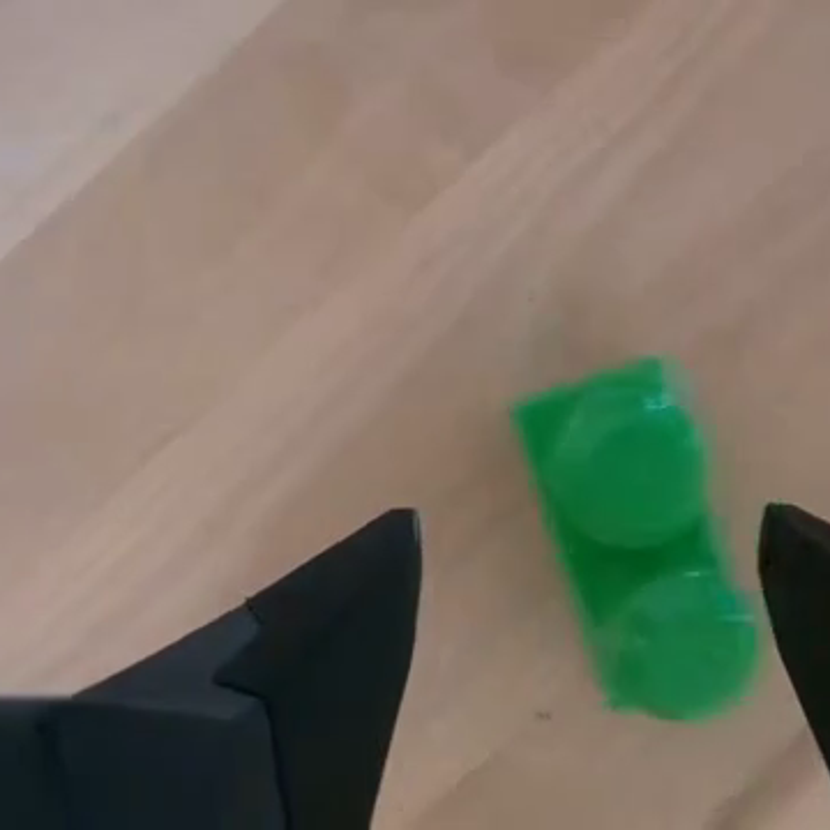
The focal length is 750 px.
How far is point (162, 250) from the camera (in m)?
0.146
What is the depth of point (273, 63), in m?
0.146
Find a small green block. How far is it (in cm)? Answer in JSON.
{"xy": [642, 549], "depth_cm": 13.0}
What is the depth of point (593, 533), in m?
0.128
